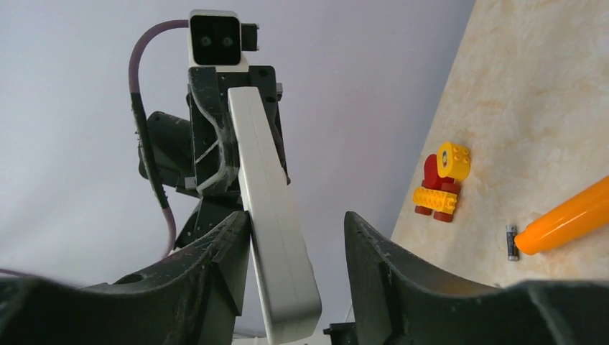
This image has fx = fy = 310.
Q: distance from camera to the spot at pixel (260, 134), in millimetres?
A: ~166 millimetres.
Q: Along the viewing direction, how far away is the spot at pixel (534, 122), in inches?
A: ~15.2 inches.
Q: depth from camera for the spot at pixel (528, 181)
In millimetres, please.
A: ~373 millimetres.
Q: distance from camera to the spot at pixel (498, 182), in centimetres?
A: ~42.0 centimetres.
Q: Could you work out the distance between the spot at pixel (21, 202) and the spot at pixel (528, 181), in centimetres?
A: ~93.3 centimetres.
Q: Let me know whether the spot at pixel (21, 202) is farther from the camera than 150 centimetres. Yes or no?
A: No.
